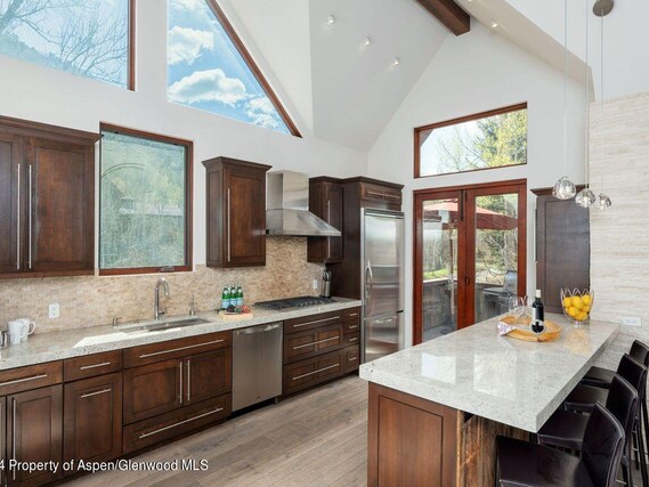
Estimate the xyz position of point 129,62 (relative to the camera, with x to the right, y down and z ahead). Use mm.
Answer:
(-1810, -1686, 3518)

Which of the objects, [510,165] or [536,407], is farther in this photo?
[510,165]

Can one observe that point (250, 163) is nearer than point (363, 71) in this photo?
Yes

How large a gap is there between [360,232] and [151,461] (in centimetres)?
314

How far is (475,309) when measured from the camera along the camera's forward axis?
16.0ft

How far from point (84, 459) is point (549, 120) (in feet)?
17.4

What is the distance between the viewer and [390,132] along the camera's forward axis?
5.70m

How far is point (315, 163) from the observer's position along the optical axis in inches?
203

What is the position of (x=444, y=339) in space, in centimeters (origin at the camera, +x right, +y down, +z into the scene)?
(85, 68, 268)

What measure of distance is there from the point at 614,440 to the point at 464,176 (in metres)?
3.93

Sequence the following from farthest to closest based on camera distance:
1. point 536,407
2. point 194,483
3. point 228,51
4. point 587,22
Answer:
point 228,51 > point 587,22 > point 194,483 > point 536,407

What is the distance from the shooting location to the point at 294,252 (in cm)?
485

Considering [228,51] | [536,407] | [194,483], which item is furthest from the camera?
[228,51]

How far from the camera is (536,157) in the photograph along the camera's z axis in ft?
14.2

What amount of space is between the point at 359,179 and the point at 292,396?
2675 millimetres

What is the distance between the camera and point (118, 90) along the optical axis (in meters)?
3.37

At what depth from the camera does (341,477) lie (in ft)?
8.87

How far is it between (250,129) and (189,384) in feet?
9.20

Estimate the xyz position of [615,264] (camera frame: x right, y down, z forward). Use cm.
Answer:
(237, 17, 306)

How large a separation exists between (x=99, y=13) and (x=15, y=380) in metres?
3.10

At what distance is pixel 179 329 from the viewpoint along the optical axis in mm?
3149

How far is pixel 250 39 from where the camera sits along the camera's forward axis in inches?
173

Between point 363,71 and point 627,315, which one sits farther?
point 363,71
